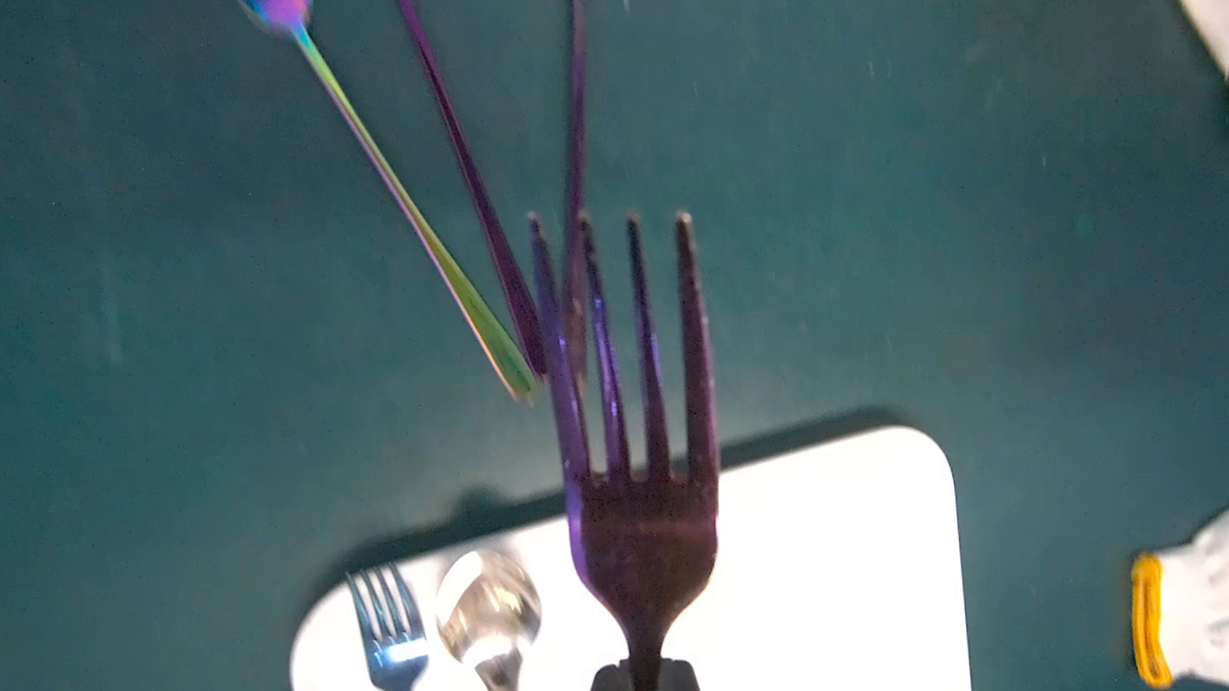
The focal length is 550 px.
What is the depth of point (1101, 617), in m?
0.342
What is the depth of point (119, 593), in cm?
21.0
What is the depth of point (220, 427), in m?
0.212
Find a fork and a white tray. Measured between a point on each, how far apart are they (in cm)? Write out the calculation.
Fork: pixel (626, 562), depth ~ 9.3 cm
White tray: pixel (823, 644), depth ~ 29.1 cm
Difference in the image plane ~ 15.1 cm
Depth difference = 29.1 - 9.3 = 19.8 cm
Total distance = sqrt(difference in the image plane**2 + depth difference**2) = sqrt(15.1**2 + 19.8**2) = 24.9 cm
